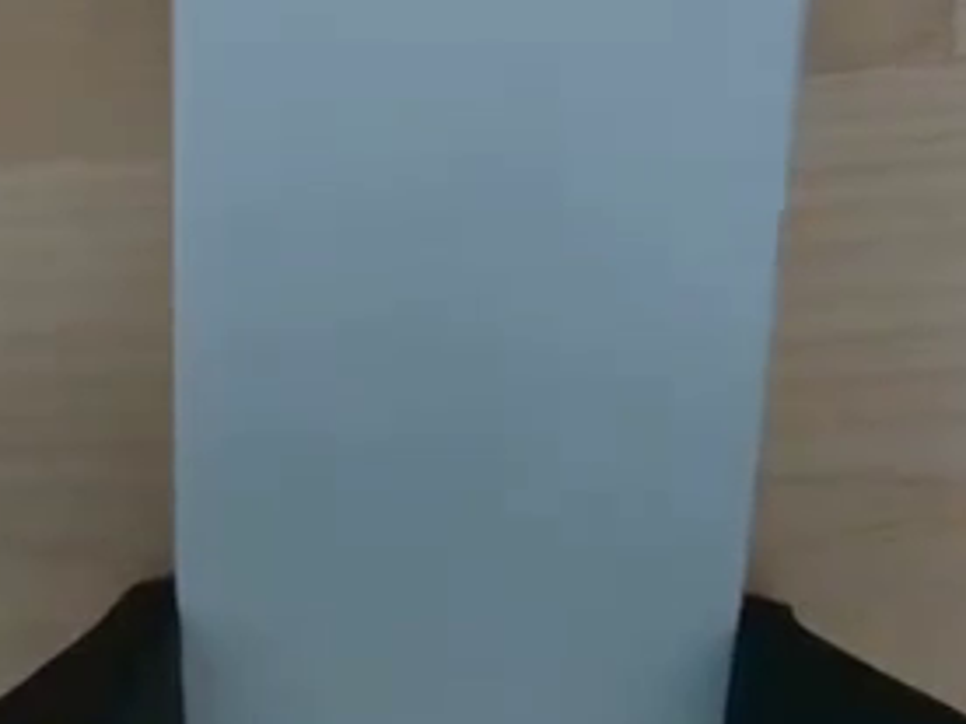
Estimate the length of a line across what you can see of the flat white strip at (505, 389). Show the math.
True size ≈ 4.7 cm
Opposite edges: (176, 389), (764, 389)
Size in pixels = 764 − 176 = 588 px
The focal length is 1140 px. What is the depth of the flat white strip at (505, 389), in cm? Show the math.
Depth = focal length × true size / size in pixels = 1140 × 4.7 / 588 = 9.1 cm
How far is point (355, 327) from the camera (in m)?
0.090
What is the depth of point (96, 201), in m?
0.097
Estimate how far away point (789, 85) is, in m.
0.084
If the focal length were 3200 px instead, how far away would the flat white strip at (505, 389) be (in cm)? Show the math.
Depth = focal length × true size / size in pixels = 3200 × 4.7 / 588 = 25.6 cm
